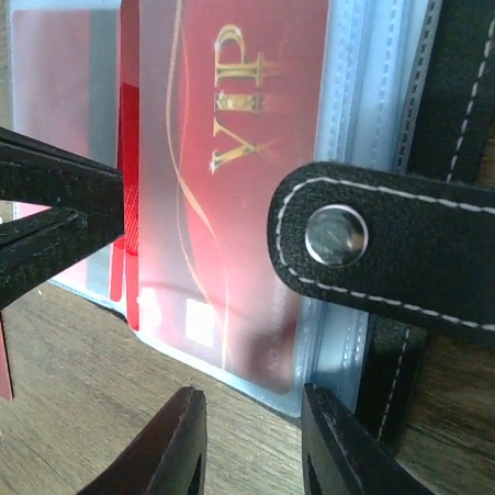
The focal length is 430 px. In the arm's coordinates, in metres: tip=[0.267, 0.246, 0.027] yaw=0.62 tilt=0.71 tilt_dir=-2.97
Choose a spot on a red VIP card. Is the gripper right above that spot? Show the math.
Red VIP card: at (231, 63)
Going straight down, the gripper lands at: (265, 405)
Offset right in the image ≈ -0.005 m
Offset up in the image ≈ 0.075 m
Image right, in the arm's axes = (cos(yaw), sin(yaw)) = (cos(0.62), sin(0.62)) = (0.814, 0.581)
Image up, in the arm's axes = (-sin(yaw), cos(yaw)) = (-0.581, 0.814)
Move = offset right × image right + offset up × image up = -0.005 × (0.814, 0.581) + 0.075 × (-0.581, 0.814) = (-0.048, 0.058) m
New position = tip + move = (0.267, 0.246) + (-0.048, 0.058) = (0.219, 0.304) m
Length of the move = √((-0.048)² + 0.058²) = 0.075 m
Lined up (within 0.02 m)? 0.075 ≥ 0.02, so no
